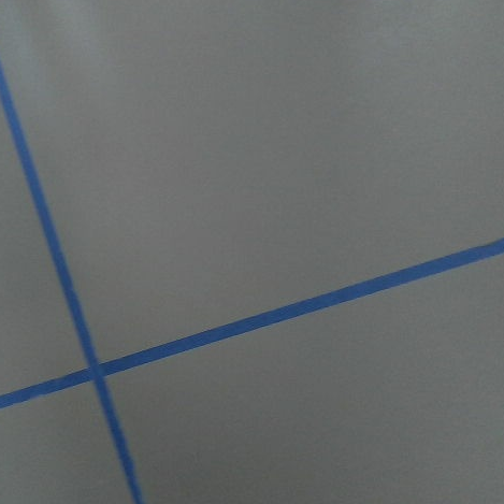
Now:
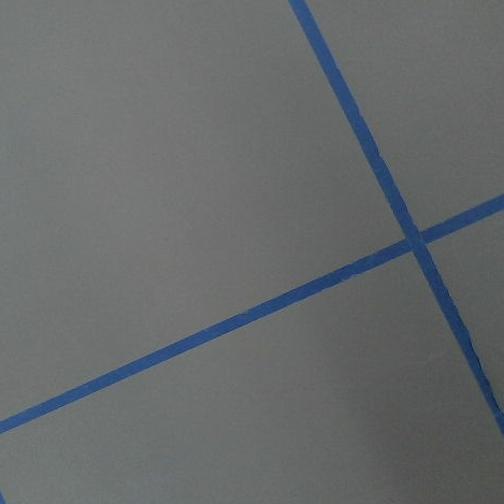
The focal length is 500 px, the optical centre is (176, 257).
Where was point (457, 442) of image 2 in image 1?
out of view
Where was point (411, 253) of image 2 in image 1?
[91, 381]
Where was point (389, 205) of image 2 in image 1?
[77, 334]
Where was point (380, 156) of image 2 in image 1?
[75, 288]
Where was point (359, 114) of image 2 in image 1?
[61, 248]
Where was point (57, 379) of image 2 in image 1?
out of view
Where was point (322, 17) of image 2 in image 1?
[40, 157]
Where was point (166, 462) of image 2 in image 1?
out of view
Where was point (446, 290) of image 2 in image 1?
[118, 420]
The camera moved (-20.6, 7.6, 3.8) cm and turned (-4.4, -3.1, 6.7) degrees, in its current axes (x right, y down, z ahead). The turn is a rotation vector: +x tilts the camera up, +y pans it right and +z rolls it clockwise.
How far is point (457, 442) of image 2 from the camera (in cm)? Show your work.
In image 1: out of view, so can't triangulate
Depth ≈ 36.6 cm
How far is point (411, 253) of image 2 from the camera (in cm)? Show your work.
In image 1: (91, 381)
Lens distortion: small
Corrected for the turn = (91, 381) rotated by (4.4, 3.1, -6.7) degrees = (132, 348)
Disparity in x = 132 − 411 = -279 px
Pixels from centre = 132 − 176 = -44 px
Depth = (focal length × move right − pixels from centre × move ahead) / disparity = (500 × (-20.6) − (-44) × 3.8) / (-279) = (-10300 − (-167.2)) / (-279) = -10132.8 / (-279) = 36.3 cm
